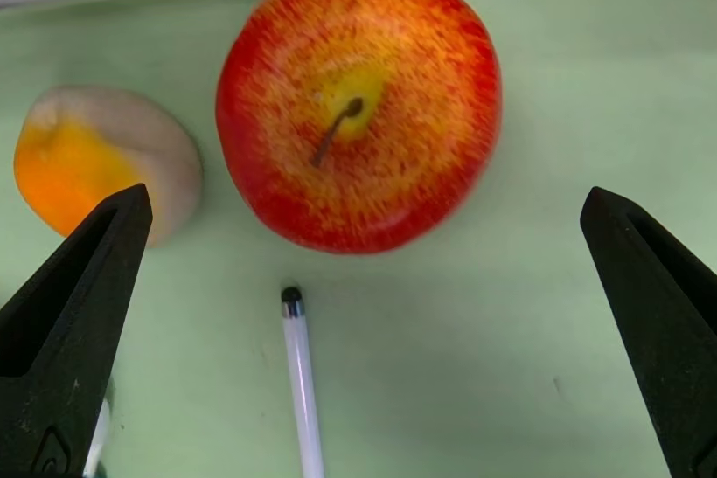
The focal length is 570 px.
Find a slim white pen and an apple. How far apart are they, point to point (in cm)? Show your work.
Slim white pen: pixel (293, 298), depth ~ 21.1 cm
Apple: pixel (358, 86), depth ~ 13.4 cm
Offset in the image plane ~ 6.2 cm
Depth offset = 21.1 - 13.4 = 7.7 cm
Straight-line distance = sqrt(offset in the image plane**2 + depth offset**2) = sqrt(6.2**2 + 7.7**2) = 9.9 cm
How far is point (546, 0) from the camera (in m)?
0.179
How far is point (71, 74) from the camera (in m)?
0.227
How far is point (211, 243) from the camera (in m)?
0.225
